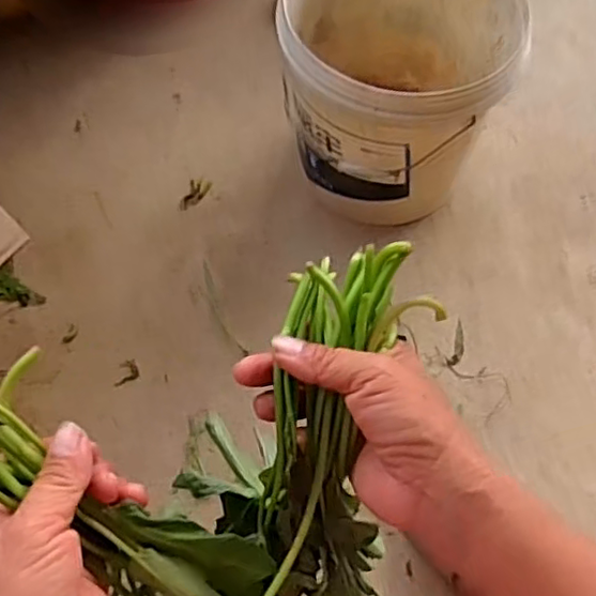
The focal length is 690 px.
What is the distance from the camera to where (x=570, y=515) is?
74.8 centimetres

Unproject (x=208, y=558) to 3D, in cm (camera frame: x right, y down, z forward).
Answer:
(-4.4, 12.9, 34.4)

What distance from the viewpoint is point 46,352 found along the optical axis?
808 mm

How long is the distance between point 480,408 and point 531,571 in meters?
0.529

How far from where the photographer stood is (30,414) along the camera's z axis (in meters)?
0.779

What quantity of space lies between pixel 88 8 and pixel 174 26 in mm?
123

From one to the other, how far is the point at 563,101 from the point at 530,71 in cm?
6.5

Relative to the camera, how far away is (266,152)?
0.947m

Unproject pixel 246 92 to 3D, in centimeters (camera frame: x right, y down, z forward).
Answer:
(-7.2, -29.3, 98.5)

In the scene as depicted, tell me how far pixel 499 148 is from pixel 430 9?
21.2cm

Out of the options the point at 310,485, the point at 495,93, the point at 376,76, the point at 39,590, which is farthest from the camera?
the point at 376,76

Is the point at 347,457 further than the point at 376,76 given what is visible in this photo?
No

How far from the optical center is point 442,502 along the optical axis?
295 millimetres

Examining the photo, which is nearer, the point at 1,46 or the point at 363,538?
the point at 363,538

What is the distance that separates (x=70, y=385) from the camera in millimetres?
800

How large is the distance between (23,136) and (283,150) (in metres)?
0.344

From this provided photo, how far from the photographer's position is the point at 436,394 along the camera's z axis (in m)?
0.314

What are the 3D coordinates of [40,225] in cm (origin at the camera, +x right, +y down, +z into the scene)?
(-32.6, -9.2, 89.0)

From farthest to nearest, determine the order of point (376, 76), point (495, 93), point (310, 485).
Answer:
point (376, 76) → point (495, 93) → point (310, 485)

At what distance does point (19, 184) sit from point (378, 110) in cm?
50.1

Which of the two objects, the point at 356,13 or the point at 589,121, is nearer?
the point at 356,13

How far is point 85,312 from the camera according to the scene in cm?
83.9

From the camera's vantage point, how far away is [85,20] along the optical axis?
1.004 m
